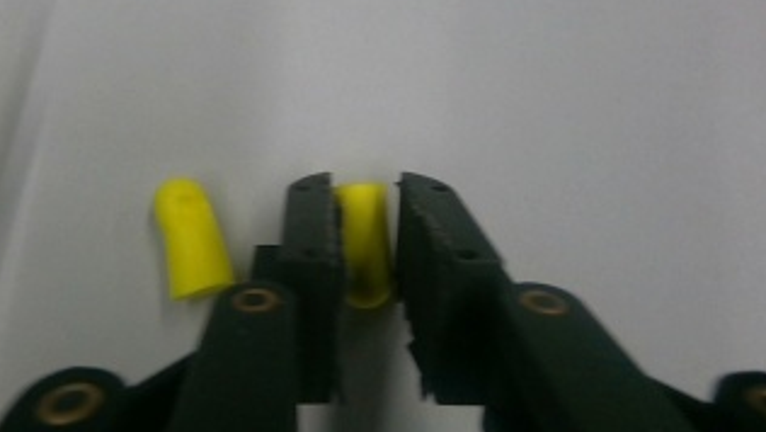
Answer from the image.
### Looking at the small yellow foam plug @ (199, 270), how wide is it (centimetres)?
1.1 centimetres

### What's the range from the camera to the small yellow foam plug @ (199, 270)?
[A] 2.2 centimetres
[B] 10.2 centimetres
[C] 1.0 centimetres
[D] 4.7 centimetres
B

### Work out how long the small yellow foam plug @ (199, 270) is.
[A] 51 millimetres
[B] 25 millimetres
B

